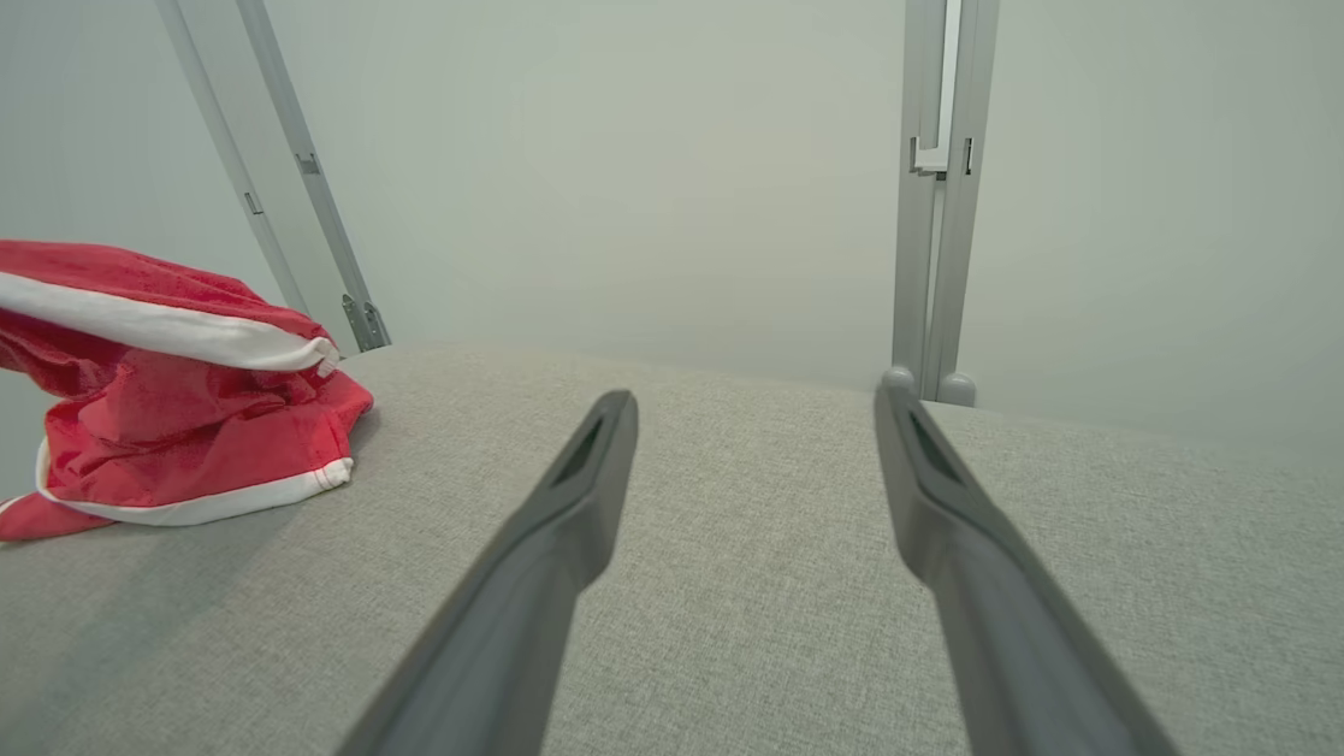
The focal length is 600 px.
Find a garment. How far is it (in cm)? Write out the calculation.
Location: (169, 409)
Endpoints: (160, 260), (178, 525)
Apparent span = √((178 − 160)² + (525 − 260)²) = 266 px
True span ≈ 15.7 cm
Depth = focal length × true span / apparent span = 600 × 15.7 / 266 = 35.4 cm
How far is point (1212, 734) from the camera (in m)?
0.199
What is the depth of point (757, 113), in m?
0.645
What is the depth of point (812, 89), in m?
0.610
